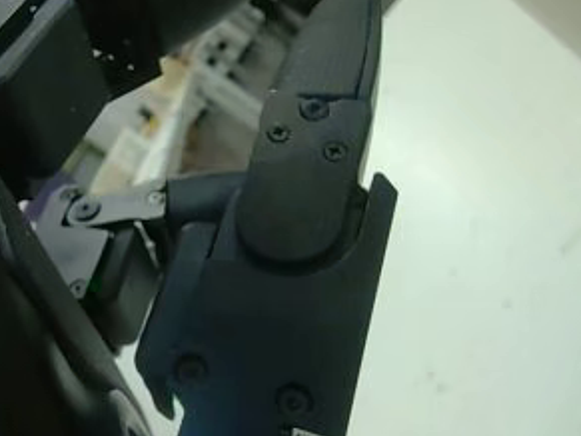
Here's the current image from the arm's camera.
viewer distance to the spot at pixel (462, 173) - 32.1 centimeters.
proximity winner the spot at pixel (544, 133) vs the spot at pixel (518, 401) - The spot at pixel (518, 401).
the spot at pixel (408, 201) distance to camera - 34.8 centimeters.
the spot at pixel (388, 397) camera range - 25.9 centimeters.
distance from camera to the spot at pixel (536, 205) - 25.9 centimeters.
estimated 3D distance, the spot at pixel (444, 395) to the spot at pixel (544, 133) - 12.2 centimeters.
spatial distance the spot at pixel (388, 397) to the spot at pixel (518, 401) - 6.4 centimeters.
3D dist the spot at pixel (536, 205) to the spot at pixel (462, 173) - 6.6 centimeters.
